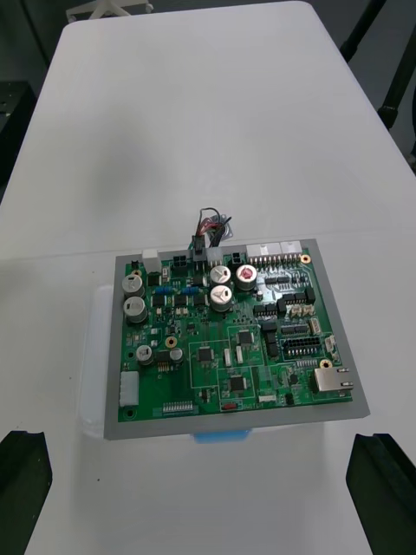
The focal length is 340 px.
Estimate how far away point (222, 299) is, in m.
0.278
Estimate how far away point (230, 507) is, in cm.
33.4
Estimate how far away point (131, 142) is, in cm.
65.7
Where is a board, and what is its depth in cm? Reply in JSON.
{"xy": [234, 359], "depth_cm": 26.8}
